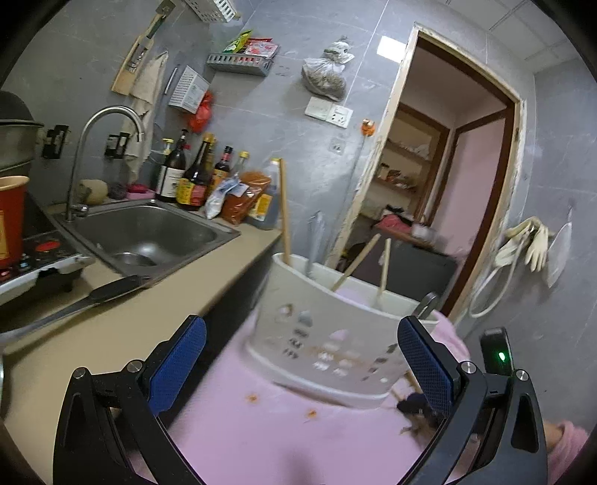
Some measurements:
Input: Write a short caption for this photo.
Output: Gripper in a grey-tiled kitchen
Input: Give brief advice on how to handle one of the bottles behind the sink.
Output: Grip it firmly and keep it upright.
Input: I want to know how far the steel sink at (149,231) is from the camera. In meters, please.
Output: 0.622
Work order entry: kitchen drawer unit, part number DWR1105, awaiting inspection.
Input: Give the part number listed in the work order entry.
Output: DWR1105
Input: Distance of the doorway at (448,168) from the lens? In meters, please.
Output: 1.718
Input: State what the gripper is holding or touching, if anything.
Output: The gripper's jaws are open and it isn't holding anything.
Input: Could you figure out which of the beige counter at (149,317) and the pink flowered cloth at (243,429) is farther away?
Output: beige counter
